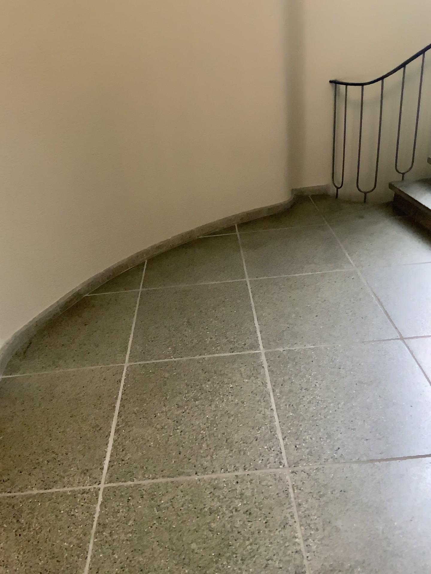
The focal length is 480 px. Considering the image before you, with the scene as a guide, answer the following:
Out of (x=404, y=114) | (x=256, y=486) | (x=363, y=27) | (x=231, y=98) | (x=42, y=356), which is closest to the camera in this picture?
(x=256, y=486)

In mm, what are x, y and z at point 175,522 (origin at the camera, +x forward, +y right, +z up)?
(1581, -131, -803)

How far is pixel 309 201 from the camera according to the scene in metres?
4.09

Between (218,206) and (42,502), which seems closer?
(42,502)

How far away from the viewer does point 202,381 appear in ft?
7.17

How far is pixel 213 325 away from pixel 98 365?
632 millimetres

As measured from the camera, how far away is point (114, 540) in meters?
1.55

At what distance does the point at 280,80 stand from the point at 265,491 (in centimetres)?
289

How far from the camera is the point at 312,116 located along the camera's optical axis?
385 cm

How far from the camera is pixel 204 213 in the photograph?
360 centimetres

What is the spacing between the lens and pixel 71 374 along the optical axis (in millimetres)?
2305

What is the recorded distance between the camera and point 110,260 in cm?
313

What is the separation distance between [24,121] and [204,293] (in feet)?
4.40

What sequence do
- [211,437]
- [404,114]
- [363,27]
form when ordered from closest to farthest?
1. [211,437]
2. [363,27]
3. [404,114]

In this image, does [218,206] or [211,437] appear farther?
[218,206]

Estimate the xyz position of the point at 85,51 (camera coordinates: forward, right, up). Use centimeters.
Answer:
(261, -71, 126)

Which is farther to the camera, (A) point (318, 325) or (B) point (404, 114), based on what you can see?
(B) point (404, 114)

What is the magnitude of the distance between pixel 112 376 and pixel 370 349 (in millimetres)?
1234

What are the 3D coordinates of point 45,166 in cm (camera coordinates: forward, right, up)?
(256, -91, 62)

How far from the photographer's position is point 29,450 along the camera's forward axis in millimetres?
1905

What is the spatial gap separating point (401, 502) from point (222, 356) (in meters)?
1.02

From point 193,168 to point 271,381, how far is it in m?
1.83

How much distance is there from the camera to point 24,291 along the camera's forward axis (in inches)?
101
